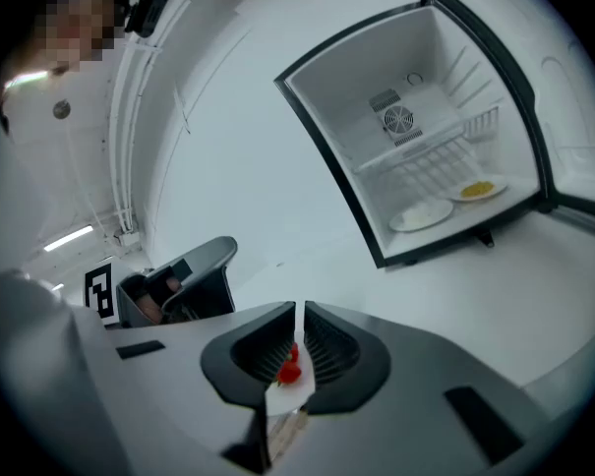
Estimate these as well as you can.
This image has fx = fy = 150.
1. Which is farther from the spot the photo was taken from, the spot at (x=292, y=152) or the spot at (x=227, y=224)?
the spot at (x=227, y=224)
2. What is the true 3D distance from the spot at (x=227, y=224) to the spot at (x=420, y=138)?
43.6 in
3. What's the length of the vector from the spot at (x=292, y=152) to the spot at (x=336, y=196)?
11.2 in
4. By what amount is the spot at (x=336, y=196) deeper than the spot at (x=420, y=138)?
16.5 in
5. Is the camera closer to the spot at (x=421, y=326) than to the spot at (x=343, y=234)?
yes
